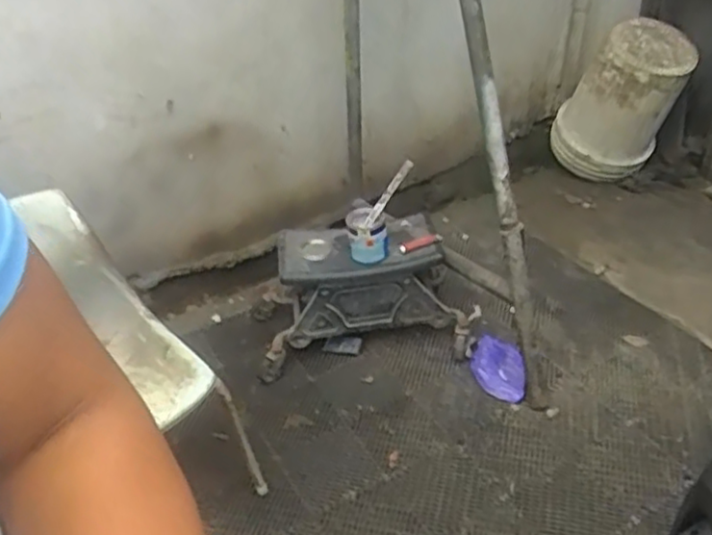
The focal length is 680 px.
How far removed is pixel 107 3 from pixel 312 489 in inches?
53.15

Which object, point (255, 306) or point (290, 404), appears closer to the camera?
point (290, 404)

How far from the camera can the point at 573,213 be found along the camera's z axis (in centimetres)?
258.8

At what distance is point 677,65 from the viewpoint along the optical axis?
2.226 m

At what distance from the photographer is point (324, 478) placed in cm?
166.7

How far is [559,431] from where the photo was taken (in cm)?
172.0

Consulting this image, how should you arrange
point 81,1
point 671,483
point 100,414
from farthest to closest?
point 81,1, point 671,483, point 100,414

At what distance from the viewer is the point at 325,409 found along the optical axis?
1849mm

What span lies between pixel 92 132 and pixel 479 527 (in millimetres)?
1533

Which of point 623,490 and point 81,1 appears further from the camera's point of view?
point 81,1

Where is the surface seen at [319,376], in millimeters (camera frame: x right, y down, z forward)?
(-104, 315, 1972)

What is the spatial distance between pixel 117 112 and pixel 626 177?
1.855m

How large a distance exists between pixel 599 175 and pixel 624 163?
11.2 centimetres

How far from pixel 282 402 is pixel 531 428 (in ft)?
2.261

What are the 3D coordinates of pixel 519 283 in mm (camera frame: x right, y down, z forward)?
(400, 39, 1675)

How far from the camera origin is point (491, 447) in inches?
67.35

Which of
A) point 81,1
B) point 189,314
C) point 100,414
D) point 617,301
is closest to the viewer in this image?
point 100,414

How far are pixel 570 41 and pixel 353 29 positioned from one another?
1025 mm

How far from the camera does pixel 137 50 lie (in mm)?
1941

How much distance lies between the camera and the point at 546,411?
1.772 m

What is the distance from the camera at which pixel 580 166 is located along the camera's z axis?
8.968 ft

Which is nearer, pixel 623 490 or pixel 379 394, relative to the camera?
pixel 623 490

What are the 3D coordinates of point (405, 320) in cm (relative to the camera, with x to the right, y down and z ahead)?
(14.2, 15.3, 195.1)
